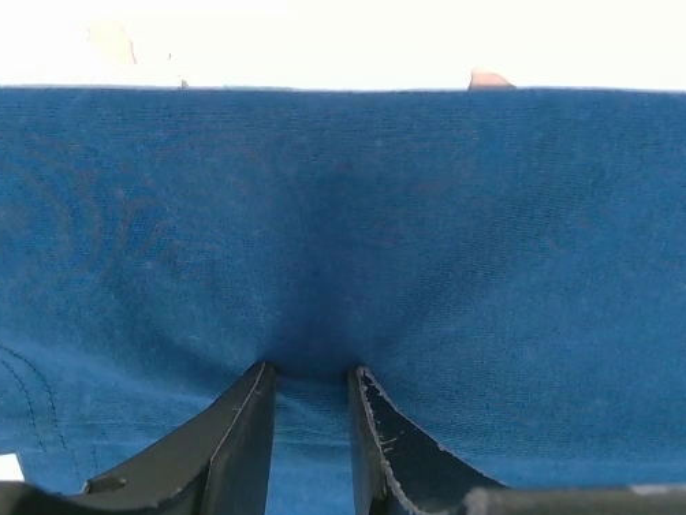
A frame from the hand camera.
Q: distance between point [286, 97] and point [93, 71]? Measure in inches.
1.6 inches
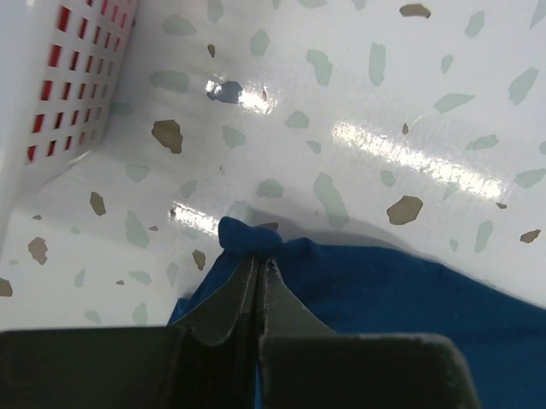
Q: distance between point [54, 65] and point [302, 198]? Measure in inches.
4.7 inches
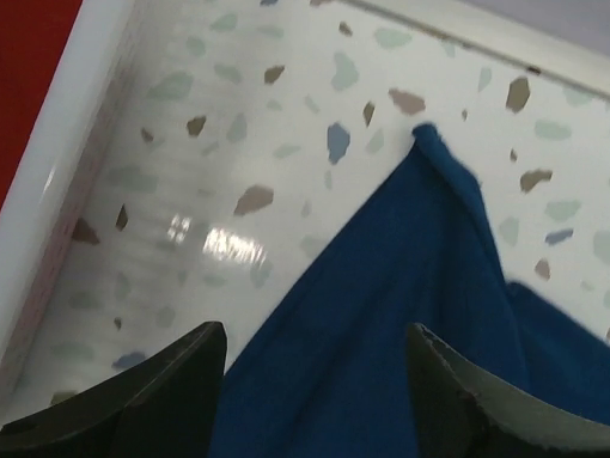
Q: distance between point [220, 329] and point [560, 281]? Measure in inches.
7.5 inches
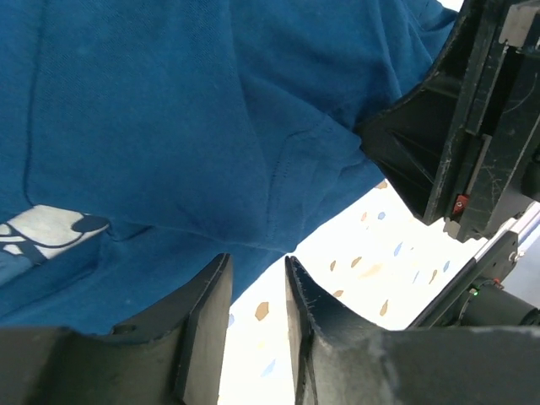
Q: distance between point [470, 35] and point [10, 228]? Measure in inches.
7.3 inches
